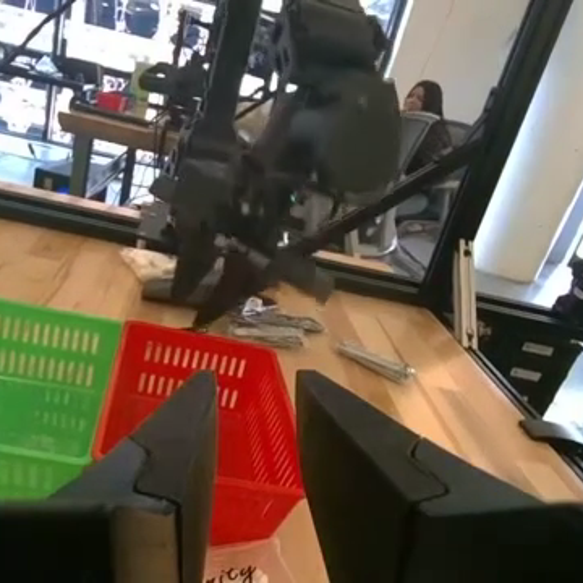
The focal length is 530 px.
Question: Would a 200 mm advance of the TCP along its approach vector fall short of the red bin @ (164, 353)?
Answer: Yes

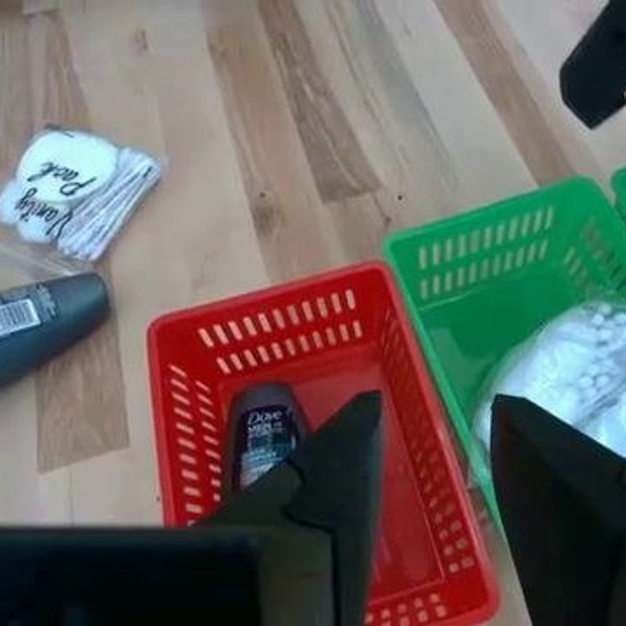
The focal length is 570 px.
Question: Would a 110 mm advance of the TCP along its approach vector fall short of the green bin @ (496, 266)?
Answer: Yes

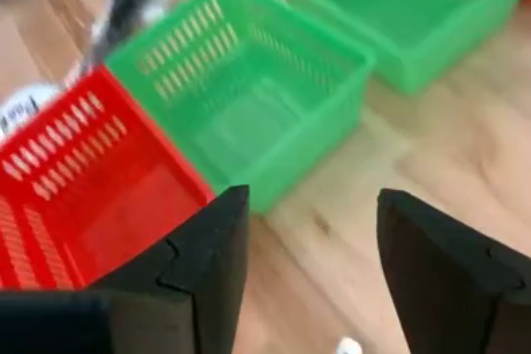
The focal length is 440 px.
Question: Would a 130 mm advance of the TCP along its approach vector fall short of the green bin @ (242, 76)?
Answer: Yes

